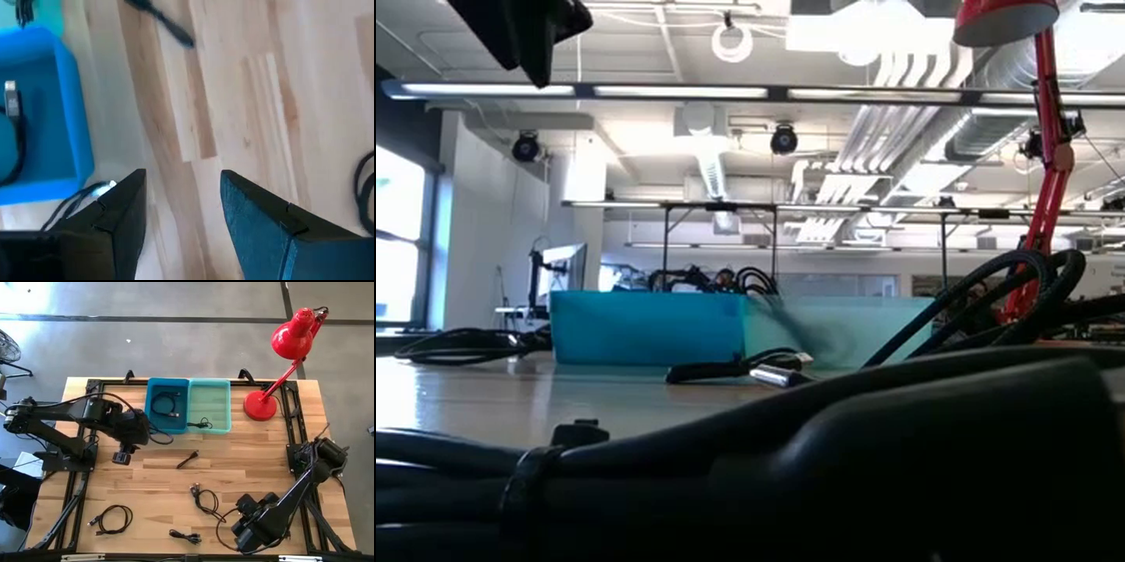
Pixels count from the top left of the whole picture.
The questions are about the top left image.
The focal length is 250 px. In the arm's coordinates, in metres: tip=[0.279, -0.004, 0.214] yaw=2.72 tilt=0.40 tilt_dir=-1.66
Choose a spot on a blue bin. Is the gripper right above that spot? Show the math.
Blue bin: pixel (72, 116)
Going straight down, the gripper lands at: (194, 163)
Error right in the picture ≈ -0.133 m
Error up in the picture ≈ 0.052 m
Picture right, in the arm's axes = (cos(yaw), sin(yaw)) = (cos(2.72), sin(2.72)) = (-0.912, 0.409)
Picture up, in the arm's axes = (-sin(yaw), cos(yaw)) = (-0.409, -0.912)
Move = error right · picture right + error up · picture up = -0.133 · (-0.912, 0.409) + 0.052 · (-0.409, -0.912) = (0.100, -0.102) m
Target = tip + move = (0.279, -0.004) + (0.100, -0.102) = (0.379, -0.106) m
Length of the move = √(0.100² + (-0.102)²) = 0.143 m
Lined up (within 0.02 m)? 0.143 ≥ 0.02, so no
